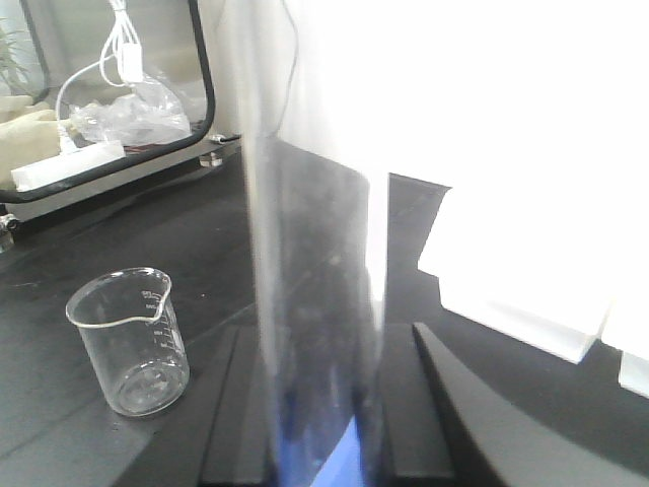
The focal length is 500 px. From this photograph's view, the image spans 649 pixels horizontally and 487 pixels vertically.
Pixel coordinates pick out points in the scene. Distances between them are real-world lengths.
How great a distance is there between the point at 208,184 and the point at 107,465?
1.971 ft

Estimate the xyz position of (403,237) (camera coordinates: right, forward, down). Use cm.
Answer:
(10.2, 67.3, 1.0)

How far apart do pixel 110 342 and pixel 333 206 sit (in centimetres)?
35.1

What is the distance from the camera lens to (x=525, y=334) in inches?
16.96

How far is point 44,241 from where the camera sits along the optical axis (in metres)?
0.761

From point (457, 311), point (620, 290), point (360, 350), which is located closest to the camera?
point (360, 350)

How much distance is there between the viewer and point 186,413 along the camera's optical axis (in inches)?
3.27

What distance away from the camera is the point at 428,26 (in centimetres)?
69.4

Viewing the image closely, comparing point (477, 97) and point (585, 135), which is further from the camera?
point (477, 97)

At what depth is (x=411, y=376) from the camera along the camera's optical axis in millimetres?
91

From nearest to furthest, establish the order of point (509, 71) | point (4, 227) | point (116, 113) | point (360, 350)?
point (360, 350) < point (509, 71) < point (4, 227) < point (116, 113)

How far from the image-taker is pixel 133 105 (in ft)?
2.622

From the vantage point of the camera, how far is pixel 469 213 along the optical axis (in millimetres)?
480

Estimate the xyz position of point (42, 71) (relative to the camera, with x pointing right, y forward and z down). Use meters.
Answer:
(-0.389, 0.688, -0.218)

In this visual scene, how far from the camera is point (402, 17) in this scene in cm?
71.7

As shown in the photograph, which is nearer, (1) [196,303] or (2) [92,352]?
(2) [92,352]

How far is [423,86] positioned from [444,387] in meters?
0.702

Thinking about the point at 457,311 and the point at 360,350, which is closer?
the point at 360,350

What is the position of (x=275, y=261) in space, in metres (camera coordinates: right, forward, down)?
(-0.008, 0.082, 0.005)

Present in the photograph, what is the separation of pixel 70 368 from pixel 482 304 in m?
0.397

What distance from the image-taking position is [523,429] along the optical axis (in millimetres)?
72

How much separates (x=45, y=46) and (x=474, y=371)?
26.61 inches

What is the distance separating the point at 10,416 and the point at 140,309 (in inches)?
6.08
